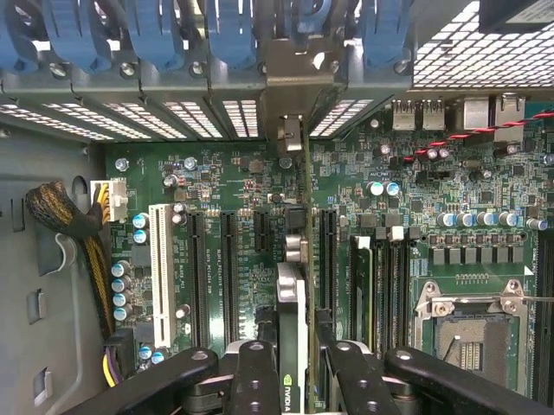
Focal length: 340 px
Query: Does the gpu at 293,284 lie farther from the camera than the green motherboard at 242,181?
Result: No.
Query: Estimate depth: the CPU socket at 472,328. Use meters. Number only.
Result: 0.220
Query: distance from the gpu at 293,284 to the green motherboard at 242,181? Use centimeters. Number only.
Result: 9.0
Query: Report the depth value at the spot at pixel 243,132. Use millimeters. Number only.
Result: 183
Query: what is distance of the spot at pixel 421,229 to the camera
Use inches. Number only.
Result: 8.5
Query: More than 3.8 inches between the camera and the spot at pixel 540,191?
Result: Yes.
